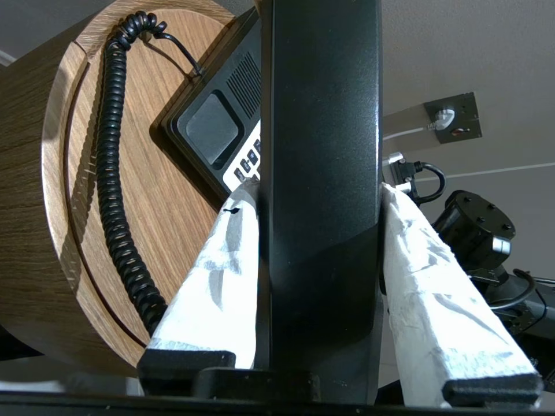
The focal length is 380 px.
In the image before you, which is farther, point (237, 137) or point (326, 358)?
point (237, 137)

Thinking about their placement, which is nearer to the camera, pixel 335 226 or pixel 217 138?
pixel 335 226

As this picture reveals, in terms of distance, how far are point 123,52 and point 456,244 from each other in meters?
0.309

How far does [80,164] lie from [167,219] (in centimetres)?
8.9

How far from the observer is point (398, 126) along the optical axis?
2.605 ft

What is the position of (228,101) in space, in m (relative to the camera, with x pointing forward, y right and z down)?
(0.340, -0.044, -0.095)

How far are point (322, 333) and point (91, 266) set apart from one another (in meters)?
0.253

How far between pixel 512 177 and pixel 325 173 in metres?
0.987

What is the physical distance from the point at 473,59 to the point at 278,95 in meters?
0.618

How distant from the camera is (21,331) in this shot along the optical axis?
1.089 feet

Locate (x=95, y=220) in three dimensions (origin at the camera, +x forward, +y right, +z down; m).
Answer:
(0.292, -0.140, 0.010)

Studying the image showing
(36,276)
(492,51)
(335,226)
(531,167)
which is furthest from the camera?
(531,167)

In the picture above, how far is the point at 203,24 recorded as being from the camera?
0.368 metres

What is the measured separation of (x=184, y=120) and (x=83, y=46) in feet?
0.279

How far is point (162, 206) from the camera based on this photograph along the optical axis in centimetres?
33.9

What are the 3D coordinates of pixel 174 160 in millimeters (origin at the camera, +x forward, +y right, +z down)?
(343, -93, -42)

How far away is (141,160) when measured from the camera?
317mm

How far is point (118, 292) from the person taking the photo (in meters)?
0.313

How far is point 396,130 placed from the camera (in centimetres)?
80.9

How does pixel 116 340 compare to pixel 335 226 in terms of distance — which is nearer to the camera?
pixel 335 226

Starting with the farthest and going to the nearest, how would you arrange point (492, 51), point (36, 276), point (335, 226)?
point (492, 51)
point (36, 276)
point (335, 226)

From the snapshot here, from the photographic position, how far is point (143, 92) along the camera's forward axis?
31.7 centimetres

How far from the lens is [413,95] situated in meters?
0.686
